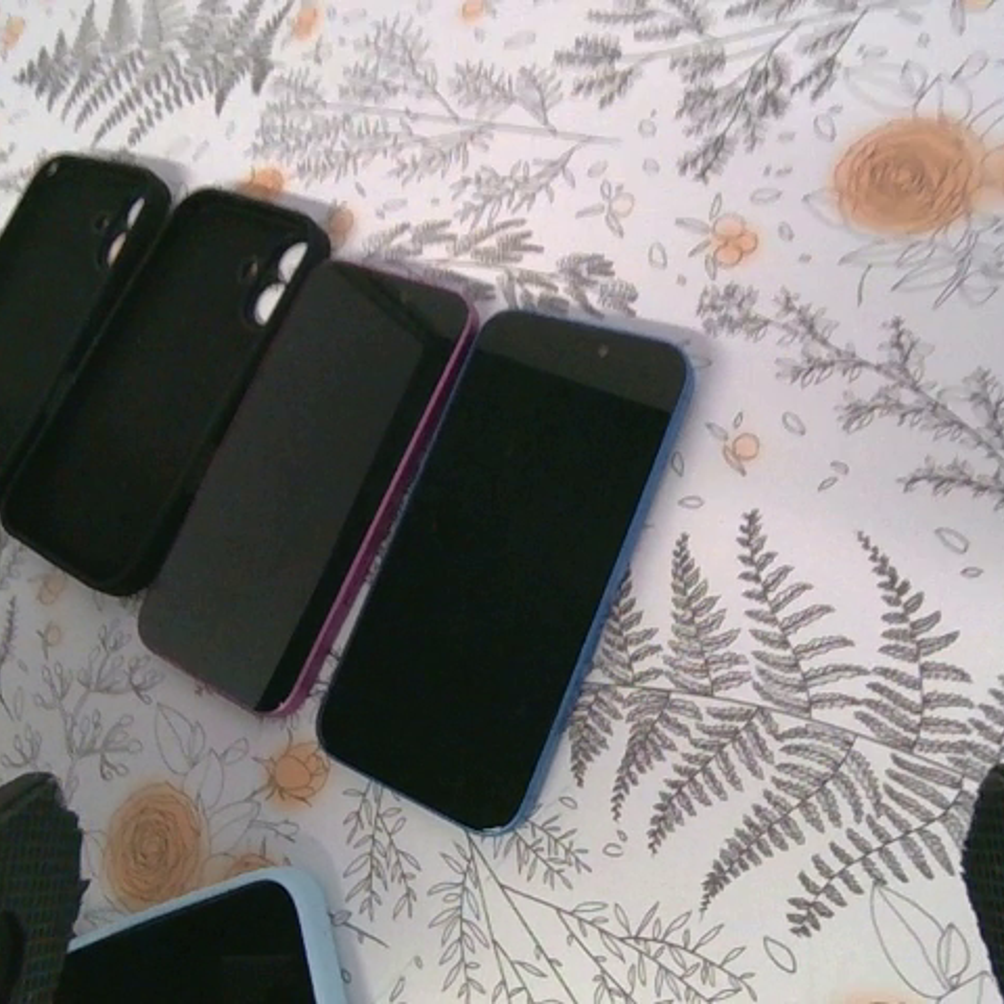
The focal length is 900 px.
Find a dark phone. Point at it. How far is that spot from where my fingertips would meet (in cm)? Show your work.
Where the fingertips would meet: at (530, 829), depth ≈ 9.5 cm
Dark phone: at (467, 649), depth ≈ 25.4 cm
Ahead = object depth − fingertip depth = 25.4 − 9.5 = 15.9 cm
Right of the fingertips ≈ -1.5 cm
Down from the fingertips ≈ 0.5 cm
Distance = √(ahead² + right² + down²) = √(15.9² + (-1.5)² + 0.5²) = 16.0 cm
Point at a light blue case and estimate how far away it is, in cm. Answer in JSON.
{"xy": [295, 879], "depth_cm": 25.6}
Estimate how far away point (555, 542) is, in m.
0.253
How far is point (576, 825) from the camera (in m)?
0.238
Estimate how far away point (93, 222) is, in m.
0.373
